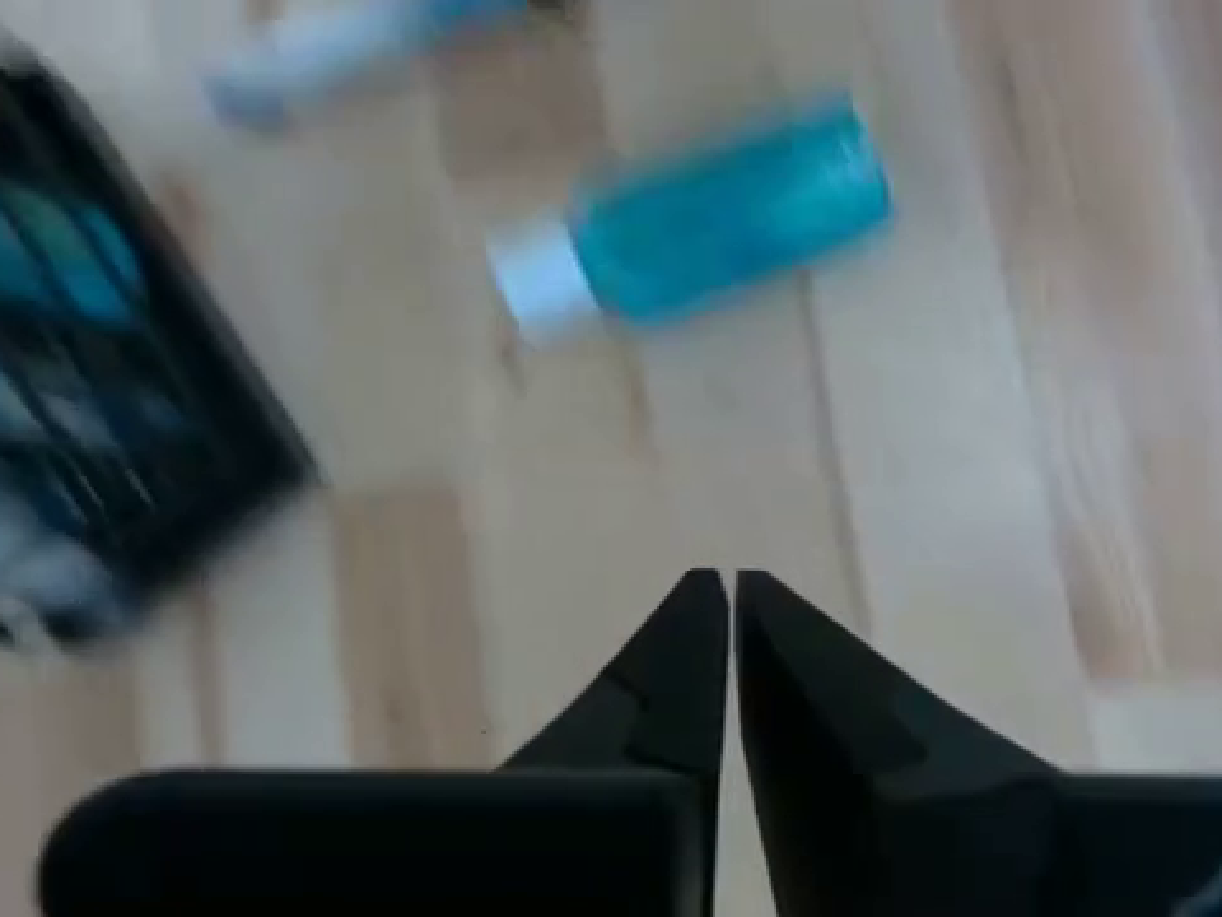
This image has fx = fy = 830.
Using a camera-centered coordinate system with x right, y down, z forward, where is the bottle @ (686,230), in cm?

0.8, -5.2, 18.7

